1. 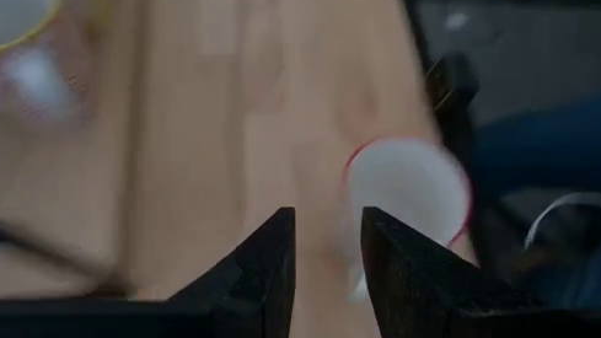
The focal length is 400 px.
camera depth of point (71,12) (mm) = 261
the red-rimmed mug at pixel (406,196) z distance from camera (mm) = 281
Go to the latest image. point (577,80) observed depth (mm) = 1599
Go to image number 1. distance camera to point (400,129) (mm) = 408
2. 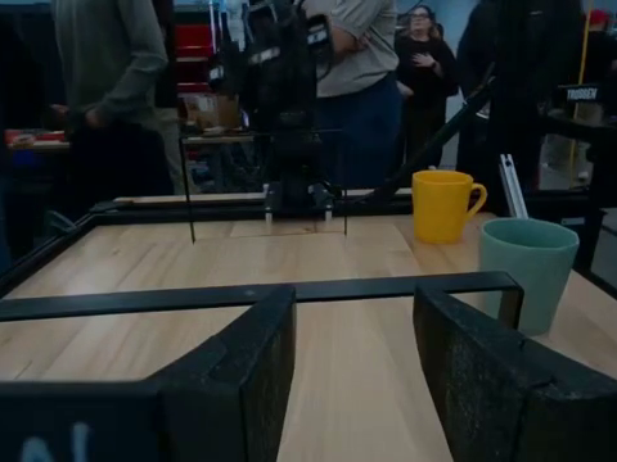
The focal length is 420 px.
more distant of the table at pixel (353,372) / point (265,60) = point (265,60)
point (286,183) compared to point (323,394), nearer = point (323,394)
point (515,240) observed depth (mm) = 443
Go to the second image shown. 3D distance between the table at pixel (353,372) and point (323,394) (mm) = 36
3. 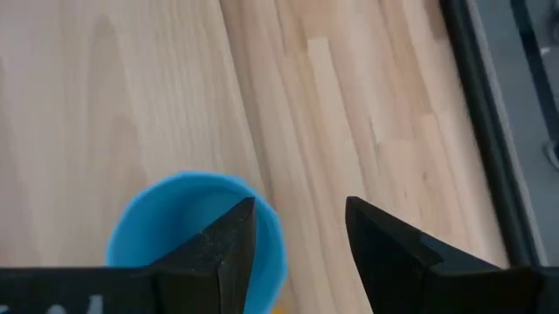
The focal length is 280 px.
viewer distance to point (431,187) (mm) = 295
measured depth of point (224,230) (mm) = 75
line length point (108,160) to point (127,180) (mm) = 23
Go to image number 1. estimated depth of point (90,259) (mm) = 279
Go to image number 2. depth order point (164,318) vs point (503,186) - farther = point (503,186)
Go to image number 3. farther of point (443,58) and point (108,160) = point (443,58)
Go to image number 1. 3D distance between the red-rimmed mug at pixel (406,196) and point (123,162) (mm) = 219
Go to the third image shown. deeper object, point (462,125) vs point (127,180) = point (462,125)
